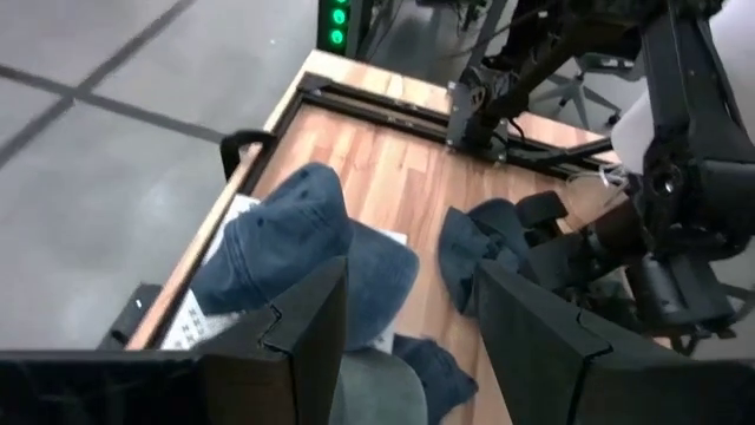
<question>How far apart are the fingertips and the blue hat at <297, 230>? Roughly is fine.</question>
<answer>0.28 meters.</answer>
